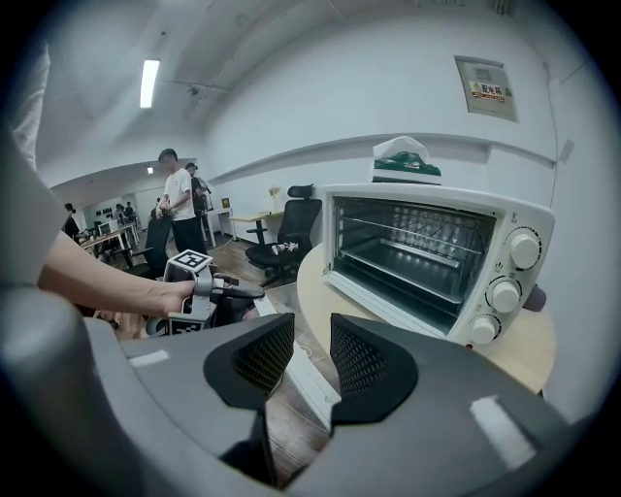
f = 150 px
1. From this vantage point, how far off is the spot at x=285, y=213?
about 1744 mm
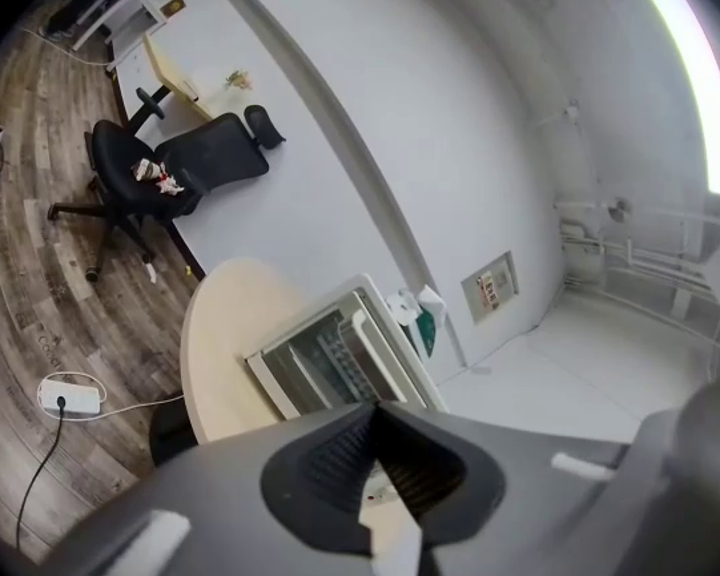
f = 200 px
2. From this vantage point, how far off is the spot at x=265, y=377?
about 305 mm
